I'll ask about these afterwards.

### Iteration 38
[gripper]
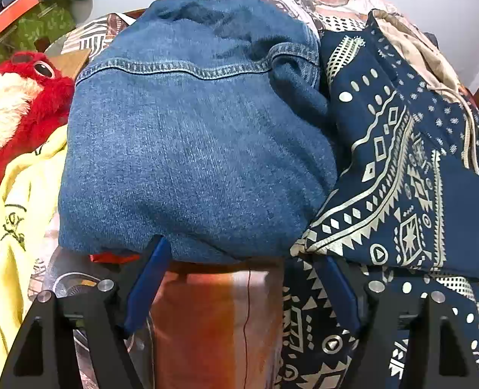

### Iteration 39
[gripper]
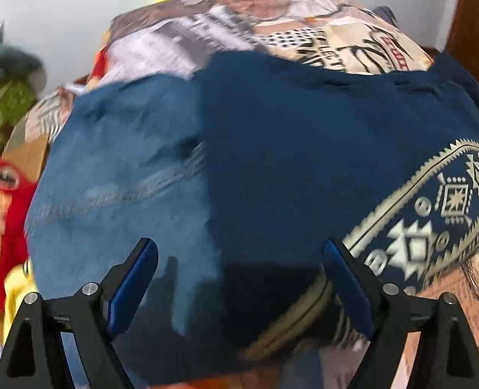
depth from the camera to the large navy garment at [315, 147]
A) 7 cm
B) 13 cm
B) 13 cm
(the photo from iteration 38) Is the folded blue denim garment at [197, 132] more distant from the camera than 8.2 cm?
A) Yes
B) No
A) Yes
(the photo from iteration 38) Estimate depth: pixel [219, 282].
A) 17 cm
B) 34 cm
A) 17 cm
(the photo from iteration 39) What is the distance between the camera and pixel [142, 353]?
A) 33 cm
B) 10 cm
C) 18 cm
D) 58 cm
B) 10 cm
